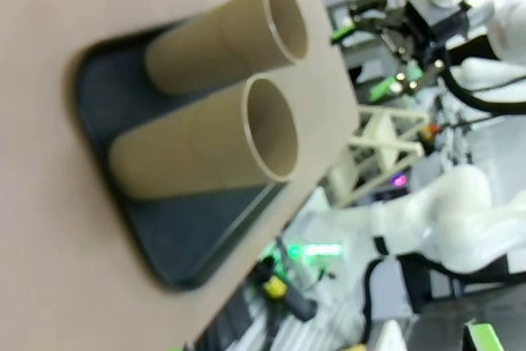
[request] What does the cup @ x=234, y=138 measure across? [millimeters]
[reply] 72
